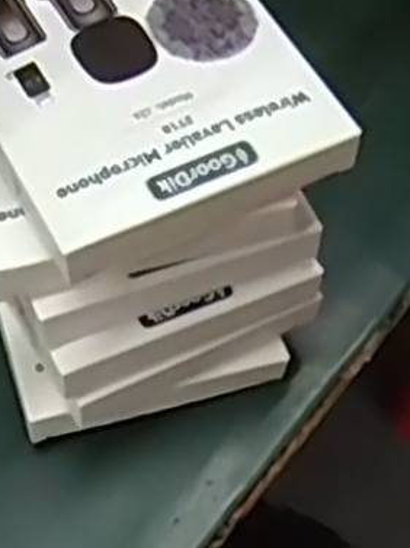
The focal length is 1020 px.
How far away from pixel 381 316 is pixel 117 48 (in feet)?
0.538

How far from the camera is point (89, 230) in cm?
29.6

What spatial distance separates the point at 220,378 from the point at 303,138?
109 mm

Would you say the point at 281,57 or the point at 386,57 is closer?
the point at 281,57

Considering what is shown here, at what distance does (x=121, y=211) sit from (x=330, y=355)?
145 millimetres

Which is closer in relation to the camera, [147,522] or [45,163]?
[45,163]

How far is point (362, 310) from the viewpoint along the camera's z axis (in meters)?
0.426

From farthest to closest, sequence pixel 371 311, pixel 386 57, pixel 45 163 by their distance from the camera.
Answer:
pixel 386 57 > pixel 371 311 > pixel 45 163

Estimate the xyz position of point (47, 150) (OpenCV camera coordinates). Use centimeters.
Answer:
(-4.8, -3.8, 31.1)

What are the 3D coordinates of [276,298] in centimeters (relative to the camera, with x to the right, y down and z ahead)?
(2.6, 0.9, 36.8)

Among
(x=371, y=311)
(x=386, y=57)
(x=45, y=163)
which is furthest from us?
(x=386, y=57)

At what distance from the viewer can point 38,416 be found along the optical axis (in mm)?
366

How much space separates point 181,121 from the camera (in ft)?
1.041

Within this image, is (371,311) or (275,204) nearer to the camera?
(275,204)

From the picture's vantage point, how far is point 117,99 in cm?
32.4

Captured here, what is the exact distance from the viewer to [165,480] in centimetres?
38.1

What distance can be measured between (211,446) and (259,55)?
0.148 meters

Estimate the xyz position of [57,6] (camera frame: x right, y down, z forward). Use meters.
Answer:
(-0.050, -0.091, 0.347)

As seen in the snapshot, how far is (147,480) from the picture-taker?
0.381 m

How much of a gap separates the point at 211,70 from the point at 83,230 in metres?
0.072

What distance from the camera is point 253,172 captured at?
310 mm

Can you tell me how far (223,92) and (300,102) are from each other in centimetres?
2.4

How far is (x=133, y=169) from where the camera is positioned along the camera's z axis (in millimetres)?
307
